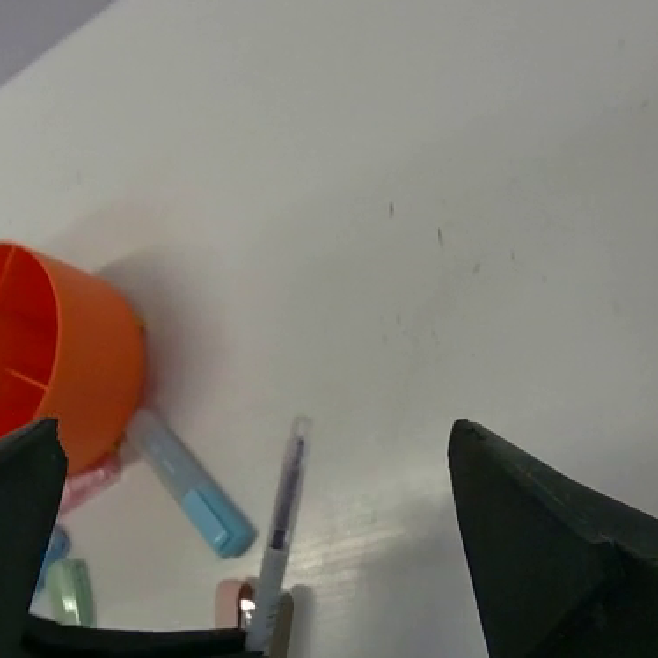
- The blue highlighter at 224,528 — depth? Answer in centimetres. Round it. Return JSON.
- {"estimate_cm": 40}
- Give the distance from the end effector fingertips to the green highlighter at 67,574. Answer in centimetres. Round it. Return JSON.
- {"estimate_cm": 37}
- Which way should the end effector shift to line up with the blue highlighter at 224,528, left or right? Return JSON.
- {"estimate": "left"}
